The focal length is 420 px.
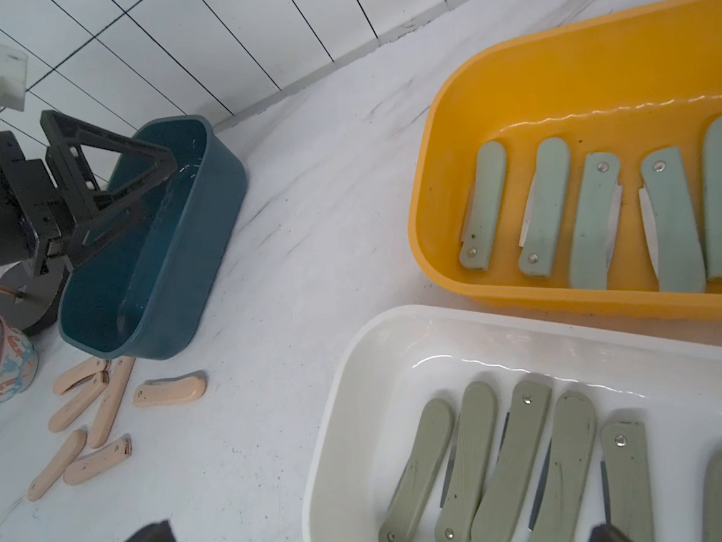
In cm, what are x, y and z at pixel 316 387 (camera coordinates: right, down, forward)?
(-3.7, 9.1, 34.3)

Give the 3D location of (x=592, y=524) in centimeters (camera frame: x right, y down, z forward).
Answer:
(12.8, 13.1, 21.5)

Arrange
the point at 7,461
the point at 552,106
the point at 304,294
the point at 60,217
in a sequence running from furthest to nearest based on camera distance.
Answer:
1. the point at 7,461
2. the point at 304,294
3. the point at 552,106
4. the point at 60,217

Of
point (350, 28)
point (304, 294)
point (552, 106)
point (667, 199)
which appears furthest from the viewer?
point (350, 28)

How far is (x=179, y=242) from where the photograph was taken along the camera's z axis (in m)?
0.403

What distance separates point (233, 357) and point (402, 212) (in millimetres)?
205

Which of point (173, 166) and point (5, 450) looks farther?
point (5, 450)

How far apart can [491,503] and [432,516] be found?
41mm

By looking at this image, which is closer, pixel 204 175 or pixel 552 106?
pixel 552 106

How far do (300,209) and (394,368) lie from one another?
20.4 centimetres

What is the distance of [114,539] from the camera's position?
0.398 meters

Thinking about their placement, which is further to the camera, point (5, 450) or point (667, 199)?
point (5, 450)

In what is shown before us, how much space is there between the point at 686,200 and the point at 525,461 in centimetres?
17.3

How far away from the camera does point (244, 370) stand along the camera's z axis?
38.9cm

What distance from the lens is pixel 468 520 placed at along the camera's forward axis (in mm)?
241

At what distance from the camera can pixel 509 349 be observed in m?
0.244

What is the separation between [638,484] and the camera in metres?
0.208

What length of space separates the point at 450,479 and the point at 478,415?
4.3 cm

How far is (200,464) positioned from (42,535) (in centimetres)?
24.4

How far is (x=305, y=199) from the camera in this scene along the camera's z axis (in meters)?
0.427

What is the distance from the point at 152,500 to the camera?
39.1 centimetres

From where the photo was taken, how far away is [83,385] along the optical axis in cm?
51.0

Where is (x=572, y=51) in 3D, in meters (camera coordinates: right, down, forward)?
(0.134, -0.128, 0.271)
